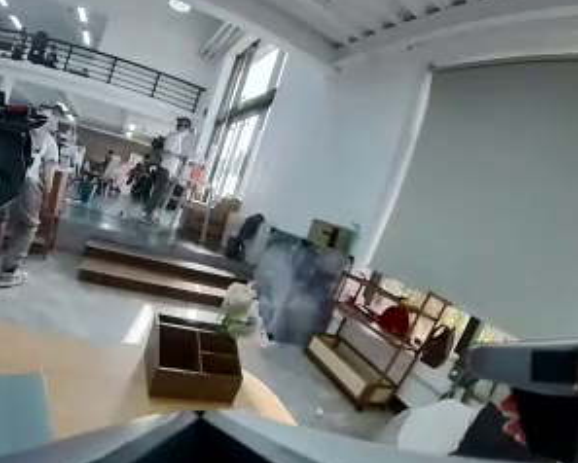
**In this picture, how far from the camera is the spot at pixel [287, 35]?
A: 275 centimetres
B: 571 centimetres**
A

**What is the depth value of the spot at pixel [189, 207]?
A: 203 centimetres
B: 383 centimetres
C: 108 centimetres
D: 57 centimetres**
B

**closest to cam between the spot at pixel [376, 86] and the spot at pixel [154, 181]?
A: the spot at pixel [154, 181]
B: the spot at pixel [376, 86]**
B

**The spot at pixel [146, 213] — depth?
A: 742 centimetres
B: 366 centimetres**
B

